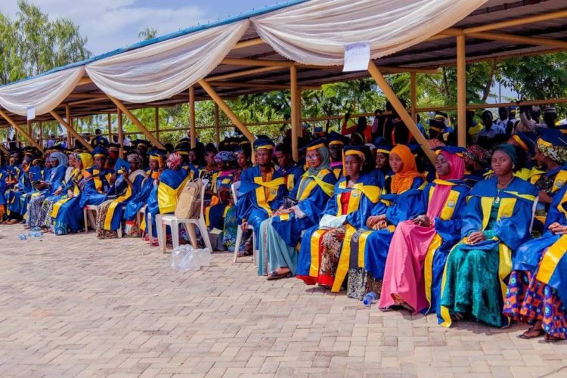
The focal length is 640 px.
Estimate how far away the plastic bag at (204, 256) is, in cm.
762.9
